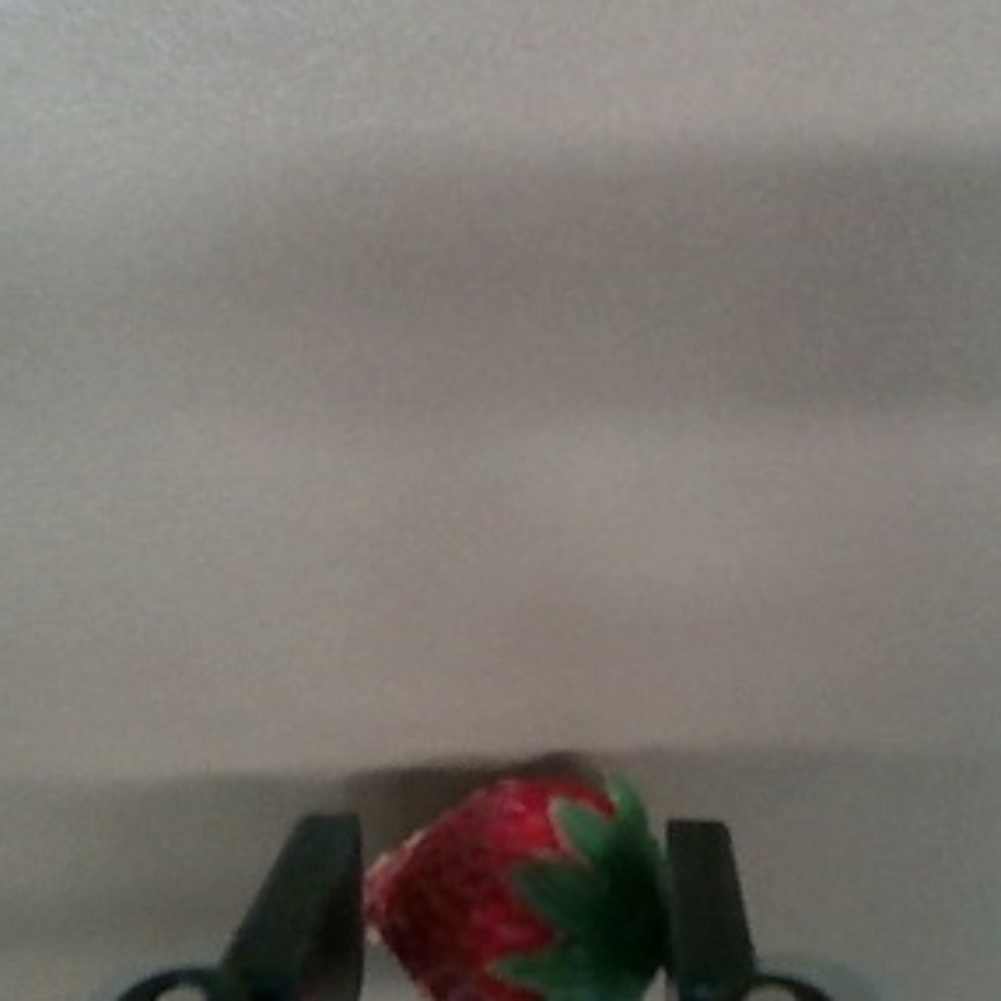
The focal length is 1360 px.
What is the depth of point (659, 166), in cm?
15.2
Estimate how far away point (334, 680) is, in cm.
16.4
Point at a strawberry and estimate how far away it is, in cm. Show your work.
Pixel: (519, 908)
Opposite edges: (428, 996), (652, 839)
Span in pixels = √((652 − 428)² + (996 − 839)²) = 274 px
Actual span ≈ 3.0 cm
Distance from the camera = focal length × actual span ÷ span in pixels = 1360 × 3.0 ÷ 274 = 14.9 cm
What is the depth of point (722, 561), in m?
0.16
